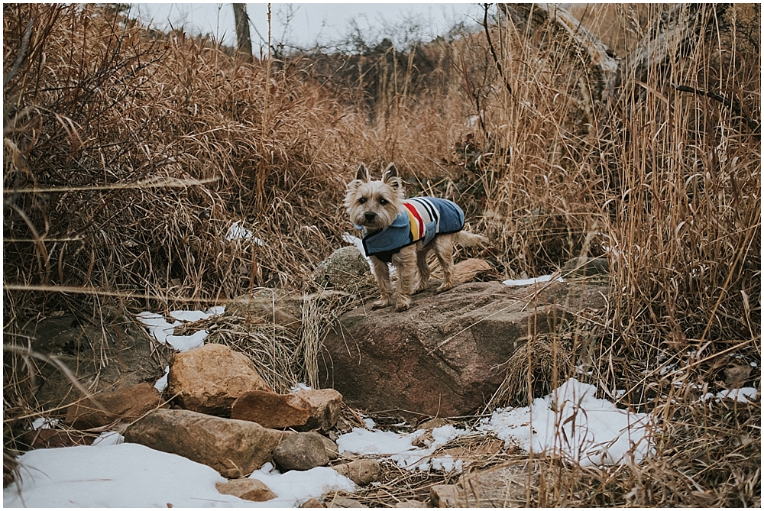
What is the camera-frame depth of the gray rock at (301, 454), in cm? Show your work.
Edges: (273, 457), (328, 457)
True span across the line of sight: about 23.8 cm
Span in pixels = 328 - 273 = 55 px
Focal length: about 590 px
Depth = focal length * true span / span in pixels = 590 * 23.8 / 55 = 255.3 cm
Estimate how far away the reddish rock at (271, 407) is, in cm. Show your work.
Edges: (232, 404), (310, 414)
True span across the line of sight: about 36.8 cm
Span in pixels = sqrt((310 - 232)^2 + (414 - 404)^2) = 79 px
Depth = focal length * true span / span in pixels = 590 * 36.8 / 79 = 274.8 cm
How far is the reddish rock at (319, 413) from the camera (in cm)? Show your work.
Edges: (291, 394), (341, 394)
True span across the line of sight: about 24.7 cm
Span in pixels = 341 - 291 = 50 px
Depth = focal length * true span / span in pixels = 590 * 24.7 / 50 = 291.5 cm
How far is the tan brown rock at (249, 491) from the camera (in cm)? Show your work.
Edges: (215, 487), (276, 495)
True span across the line of sight: about 22.8 cm
Span in pixels = sqrt((276 - 215)^2 + (495 - 487)^2) = 62 px
Depth = focal length * true span / span in pixels = 590 * 22.8 / 62 = 217.0 cm
